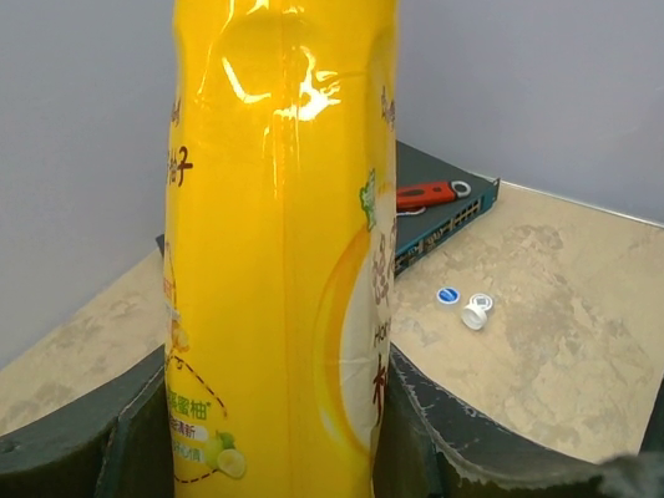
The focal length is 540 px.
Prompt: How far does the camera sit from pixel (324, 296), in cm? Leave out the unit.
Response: 9.5

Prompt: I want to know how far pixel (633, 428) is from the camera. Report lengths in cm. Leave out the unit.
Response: 57.0

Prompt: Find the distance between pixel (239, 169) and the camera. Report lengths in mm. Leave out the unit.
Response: 93

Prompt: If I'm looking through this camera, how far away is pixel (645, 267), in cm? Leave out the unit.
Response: 74.2

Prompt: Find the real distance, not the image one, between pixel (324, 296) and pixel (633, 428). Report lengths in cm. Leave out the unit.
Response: 59.9

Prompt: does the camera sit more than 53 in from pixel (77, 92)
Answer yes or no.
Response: no

